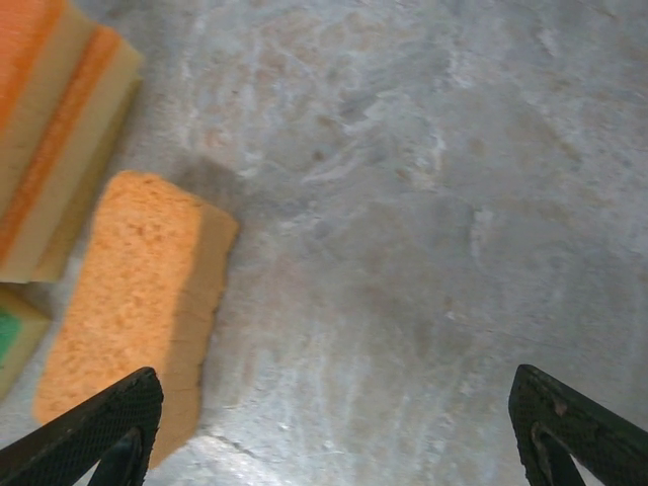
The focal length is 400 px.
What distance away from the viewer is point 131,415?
82mm

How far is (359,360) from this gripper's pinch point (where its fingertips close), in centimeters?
7.6

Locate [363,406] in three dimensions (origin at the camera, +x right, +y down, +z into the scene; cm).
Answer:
(1.5, 6.8, 16.6)

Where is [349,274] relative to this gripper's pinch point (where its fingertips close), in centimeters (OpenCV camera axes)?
(0.8, -2.1, 8.0)

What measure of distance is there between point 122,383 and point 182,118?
0.15 m

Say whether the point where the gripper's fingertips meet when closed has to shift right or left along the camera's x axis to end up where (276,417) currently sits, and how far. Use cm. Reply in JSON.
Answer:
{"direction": "left", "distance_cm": 2.4}

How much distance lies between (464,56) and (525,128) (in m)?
0.04

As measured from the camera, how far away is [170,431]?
15.7cm

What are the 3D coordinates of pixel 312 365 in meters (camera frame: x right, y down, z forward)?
(-0.007, 0.053, 0.172)

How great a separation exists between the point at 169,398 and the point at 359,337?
80 millimetres

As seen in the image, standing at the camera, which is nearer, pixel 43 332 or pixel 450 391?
pixel 450 391

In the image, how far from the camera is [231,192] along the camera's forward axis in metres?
0.19

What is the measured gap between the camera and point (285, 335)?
0.17 m

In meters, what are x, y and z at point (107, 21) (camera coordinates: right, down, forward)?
(-0.122, -0.123, 0.217)

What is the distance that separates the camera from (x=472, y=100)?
0.18 meters

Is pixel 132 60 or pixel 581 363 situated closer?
pixel 581 363

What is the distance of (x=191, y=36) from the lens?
0.678 feet

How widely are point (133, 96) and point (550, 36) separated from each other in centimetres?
20.5

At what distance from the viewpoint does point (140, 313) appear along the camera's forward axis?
0.16m

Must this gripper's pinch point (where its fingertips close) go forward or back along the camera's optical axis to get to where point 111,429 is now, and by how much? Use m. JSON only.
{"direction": "back", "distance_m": 0.020}

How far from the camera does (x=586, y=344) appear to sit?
6.13 inches

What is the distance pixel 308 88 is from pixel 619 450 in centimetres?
17.8

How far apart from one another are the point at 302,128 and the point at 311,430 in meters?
0.14

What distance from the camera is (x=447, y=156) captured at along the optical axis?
176 mm
